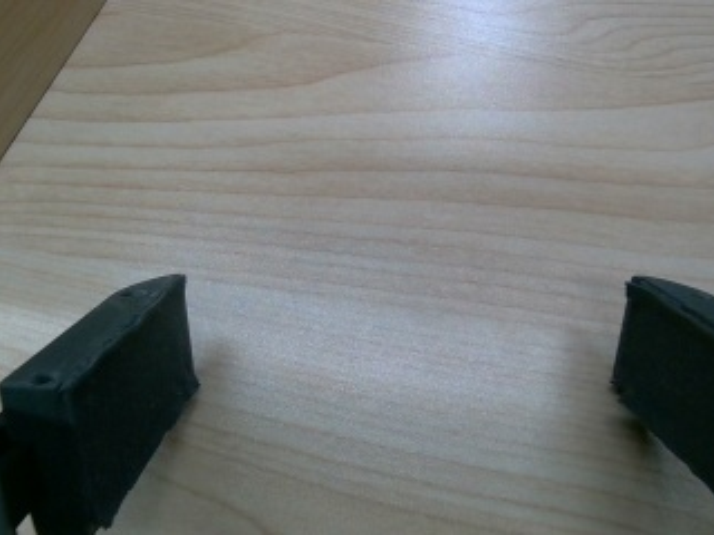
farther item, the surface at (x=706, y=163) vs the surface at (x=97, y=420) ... The surface at (x=706, y=163).
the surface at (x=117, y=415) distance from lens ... 6.5 cm.
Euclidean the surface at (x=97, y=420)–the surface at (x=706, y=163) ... 14.6 cm.
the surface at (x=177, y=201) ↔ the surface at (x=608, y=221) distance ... 10.5 cm.
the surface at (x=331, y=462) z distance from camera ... 9.2 cm.
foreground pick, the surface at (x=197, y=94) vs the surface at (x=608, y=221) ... The surface at (x=608, y=221).
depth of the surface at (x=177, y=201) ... 12.1 cm.
